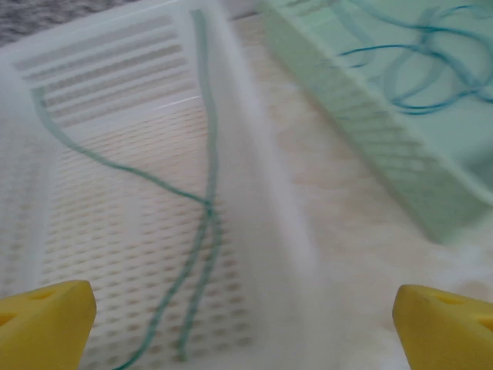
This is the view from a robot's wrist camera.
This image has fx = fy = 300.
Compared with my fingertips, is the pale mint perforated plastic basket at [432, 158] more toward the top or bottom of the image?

The pale mint perforated plastic basket at [432, 158] is nearer the top of the image than the fingertips.

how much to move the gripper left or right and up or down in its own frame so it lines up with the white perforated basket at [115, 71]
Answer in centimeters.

The gripper should go 13.6 cm to the left and 4.2 cm up.

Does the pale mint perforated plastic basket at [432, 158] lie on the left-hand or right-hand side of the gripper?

Hmm, right.

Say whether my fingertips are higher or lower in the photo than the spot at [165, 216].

In the photo, the fingertips appear lower than the spot at [165, 216].

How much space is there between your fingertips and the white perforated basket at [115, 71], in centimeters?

30.7 cm in a straight line.

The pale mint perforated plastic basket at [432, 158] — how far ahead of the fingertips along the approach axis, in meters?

It's 0.094 m.

